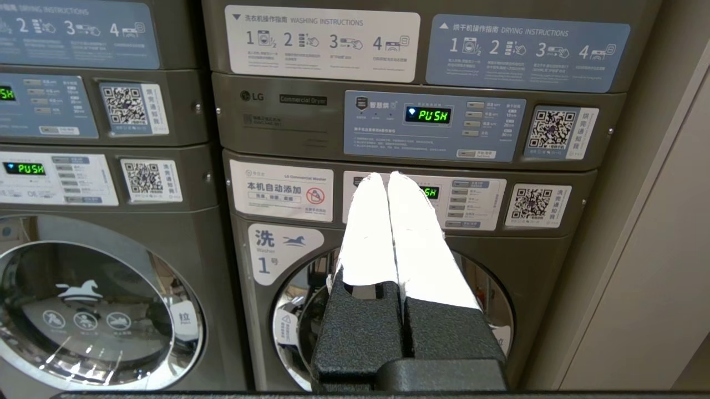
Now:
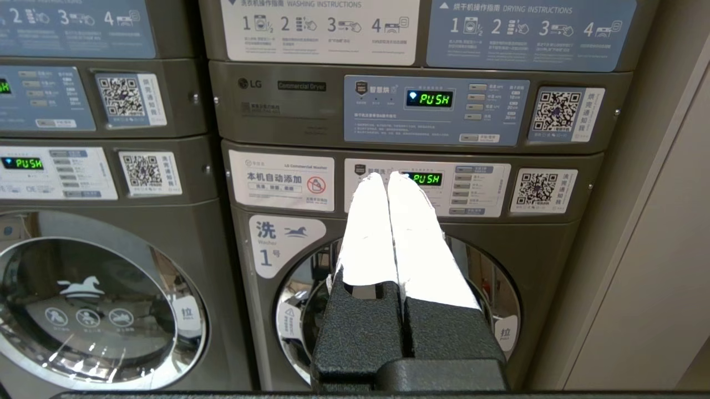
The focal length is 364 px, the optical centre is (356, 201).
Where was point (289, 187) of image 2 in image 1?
[288, 197]
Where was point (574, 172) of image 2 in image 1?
[568, 188]
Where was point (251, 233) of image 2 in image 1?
[250, 241]
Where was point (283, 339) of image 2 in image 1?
[278, 344]
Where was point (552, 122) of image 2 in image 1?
[548, 140]
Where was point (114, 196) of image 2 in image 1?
[115, 202]
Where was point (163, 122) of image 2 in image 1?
[165, 131]
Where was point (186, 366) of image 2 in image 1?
[182, 369]
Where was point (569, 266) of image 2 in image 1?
[562, 278]
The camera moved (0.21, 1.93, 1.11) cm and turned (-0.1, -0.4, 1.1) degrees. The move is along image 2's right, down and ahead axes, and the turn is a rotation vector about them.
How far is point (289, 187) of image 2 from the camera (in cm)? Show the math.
Same point in image 1: (288, 197)
Lens distortion: small
With the camera's turn undone = (288, 197) rotated by (0.1, 0.4, -1.1) degrees = (291, 198)
Parallax in y = 198 - 187 = 11 px
Pixels from centre = 198 - 201 = -3 px
Depth = (focal length · move down - pixels from centre · move ahead) / parallax = (364 · 1.93 - (-3) · 1.11) / 11 = (702.52 - (-3.33)) / 11 = 705.85 / 11 = 64.2 cm
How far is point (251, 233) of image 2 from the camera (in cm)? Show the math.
Same point in image 1: (250, 241)
Lens distortion: small
With the camera's turn undone = (250, 241) rotated by (0.1, 0.4, -1.1) degrees = (254, 242)
Parallax in y = 242 - 233 = 9 px, too small to triangulate
Depth ≈ 70.3 cm
